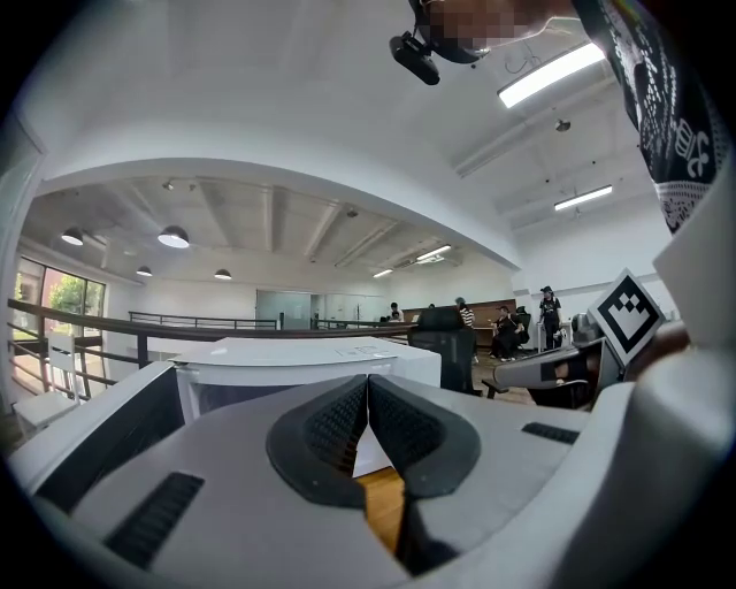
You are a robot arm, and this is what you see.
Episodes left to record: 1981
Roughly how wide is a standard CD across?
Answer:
About 12 centimetres
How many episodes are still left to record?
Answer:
1981 episodes
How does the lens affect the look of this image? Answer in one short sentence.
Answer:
The wide fisheye lens bends straight lines and leaves the corners dark.
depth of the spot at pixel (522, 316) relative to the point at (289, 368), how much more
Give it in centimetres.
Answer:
The additional distance from the camera to the spot at pixel (522, 316), beyond the point at (289, 368), is 302 centimetres.
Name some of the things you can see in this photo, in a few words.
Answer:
Gripper jaws, chairs, railing, ceiling lights, people
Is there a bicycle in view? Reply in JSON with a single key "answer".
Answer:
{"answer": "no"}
